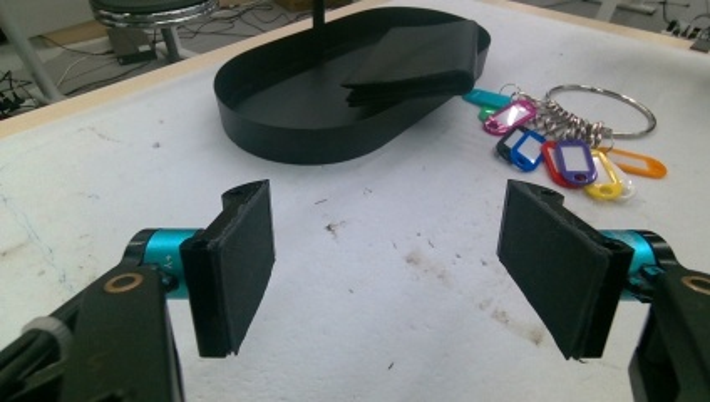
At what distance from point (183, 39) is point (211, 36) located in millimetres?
153

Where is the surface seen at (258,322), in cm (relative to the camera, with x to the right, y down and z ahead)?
(-4.6, 5.8, 17.2)

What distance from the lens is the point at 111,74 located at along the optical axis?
5.600 ft

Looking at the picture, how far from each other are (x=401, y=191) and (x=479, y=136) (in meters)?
0.095

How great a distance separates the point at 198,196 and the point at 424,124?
180 millimetres

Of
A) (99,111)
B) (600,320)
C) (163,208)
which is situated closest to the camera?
(600,320)

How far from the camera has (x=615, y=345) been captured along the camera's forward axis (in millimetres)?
167

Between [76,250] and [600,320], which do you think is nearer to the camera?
[600,320]

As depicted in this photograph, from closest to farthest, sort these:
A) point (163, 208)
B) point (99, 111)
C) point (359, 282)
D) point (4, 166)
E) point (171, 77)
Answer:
point (359, 282) → point (163, 208) → point (4, 166) → point (99, 111) → point (171, 77)

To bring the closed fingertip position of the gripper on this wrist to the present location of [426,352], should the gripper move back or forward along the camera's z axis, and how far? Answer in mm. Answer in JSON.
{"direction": "forward", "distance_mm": 50}

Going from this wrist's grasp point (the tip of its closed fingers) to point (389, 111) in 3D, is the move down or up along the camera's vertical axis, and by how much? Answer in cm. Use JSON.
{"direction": "up", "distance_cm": 7.1}

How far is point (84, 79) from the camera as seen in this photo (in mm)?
1662

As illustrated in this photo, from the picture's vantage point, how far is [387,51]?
1.088ft

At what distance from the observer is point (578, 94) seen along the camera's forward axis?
0.343 m

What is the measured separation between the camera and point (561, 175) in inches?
9.69

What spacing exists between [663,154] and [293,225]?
28.3 centimetres

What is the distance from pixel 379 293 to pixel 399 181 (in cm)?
8.9

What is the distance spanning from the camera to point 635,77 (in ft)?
1.219

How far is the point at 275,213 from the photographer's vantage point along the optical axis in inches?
8.80

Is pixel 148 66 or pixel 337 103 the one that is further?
pixel 148 66

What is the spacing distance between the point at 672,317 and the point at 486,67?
36.9cm

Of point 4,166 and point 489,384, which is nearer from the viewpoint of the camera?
point 489,384

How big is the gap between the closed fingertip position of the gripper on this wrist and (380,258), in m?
0.090

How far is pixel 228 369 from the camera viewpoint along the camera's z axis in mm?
156

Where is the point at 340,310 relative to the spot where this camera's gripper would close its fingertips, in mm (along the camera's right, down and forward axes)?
(-17, 46, 64)

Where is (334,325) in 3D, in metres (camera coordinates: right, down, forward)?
(-0.010, 0.059, 0.172)

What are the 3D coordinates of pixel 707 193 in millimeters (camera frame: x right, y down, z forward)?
(239, -5, 245)
